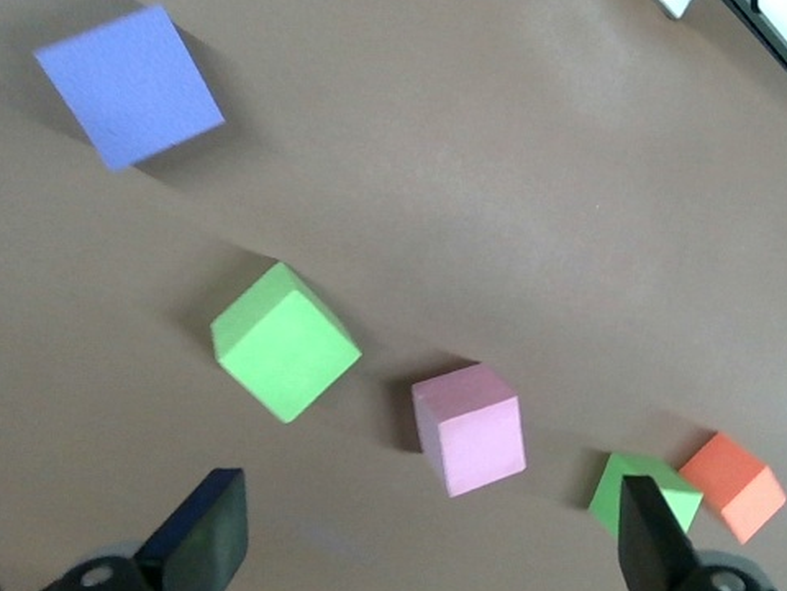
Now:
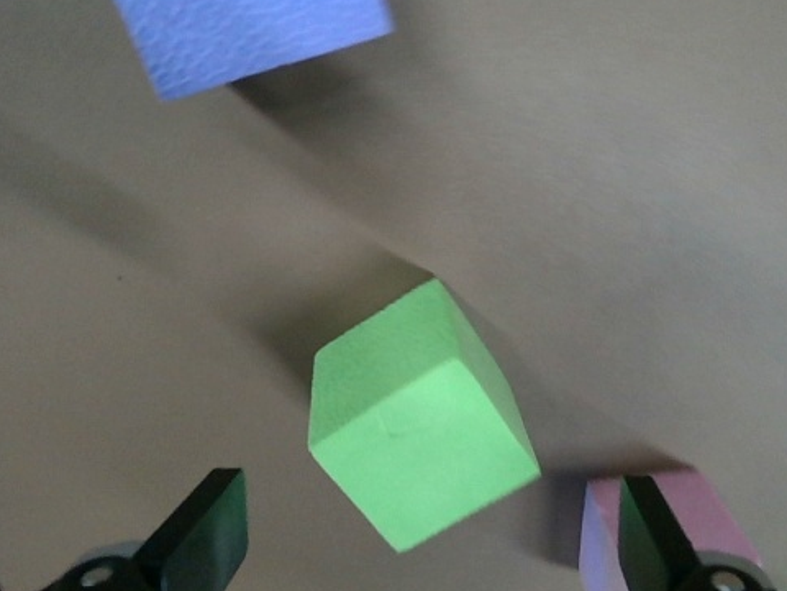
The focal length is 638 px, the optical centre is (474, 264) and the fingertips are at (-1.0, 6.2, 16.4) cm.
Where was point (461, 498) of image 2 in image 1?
[319, 379]
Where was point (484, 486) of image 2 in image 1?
[332, 369]
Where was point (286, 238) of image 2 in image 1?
[179, 251]
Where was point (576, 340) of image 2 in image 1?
[378, 288]
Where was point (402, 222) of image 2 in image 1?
[252, 230]
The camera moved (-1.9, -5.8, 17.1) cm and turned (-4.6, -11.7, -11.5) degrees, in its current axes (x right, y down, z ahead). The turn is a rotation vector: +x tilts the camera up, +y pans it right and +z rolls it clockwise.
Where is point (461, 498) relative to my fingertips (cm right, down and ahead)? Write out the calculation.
Same point in image 1: (319, 379)
Lens distortion: small
Corrected for the turn = (319, 379) rotated by (4.6, 11.7, 11.5) degrees = (438, 305)
Parallax in y = 305 − 498 = -193 px
Pixels from centre = 305 − 264 = 41 px
Depth = (focal length × move down − pixels from centre × move ahead) ÷ parallax = (638 × (-5.8) − 41 × 17.1) ÷ (-193) = (-3700.4 − 701.1) ÷ (-193) = -4401.5 ÷ (-193) = 22.8 cm
Right of the camera = (x − centre x) × depth ÷ focal length = (461 − 474) × 22.8 ÷ 638 = -0.5 cm
Down from the camera = (y − centre y) × depth ÷ focal length = (498 − 264) × 22.8 ÷ 638 = 8.4 cm
Offset = (right, down, depth) − fingertips = (-0.5, 8.4, 22.8) − (-1.0, 6.2, 16.4) = (0.5, 2.2, 6.4) cm
Would the fingertips close on that exact spot? no
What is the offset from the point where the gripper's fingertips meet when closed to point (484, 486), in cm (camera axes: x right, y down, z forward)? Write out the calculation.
Same point in image 1: (332, 369)
Lens distortion: small
Corrected for the turn = (332, 369) rotated by (4.6, 11.7, 11.5) degrees = (452, 299)
Parallax in y = 299 − 486 = -187 px
Pixels from centre = 299 − 264 = 35 px
Depth = (focal length × move down − pixels from centre × move ahead) ÷ parallax = (638 × (-5.8) − 35 × 17.1) ÷ (-187) = (-3700.4 − 598.5) ÷ (-187) = -4298.9 ÷ (-187) = 23.0 cm
Right of the camera = (x − centre x) × depth ÷ focal length = (484 − 474) × 23.0 ÷ 638 = 0.4 cm
Down from the camera = (y − centre y) × depth ÷ focal length = (486 − 264) × 23.0 ÷ 638 = 8.0 cm
Offset = (right, down, depth) − fingertips = (0.4, 8.0, 23.0) − (-1.0, 6.2, 16.4) = (1.4, 1.8, 6.6) cm
Would the fingertips close on that exact spot? no
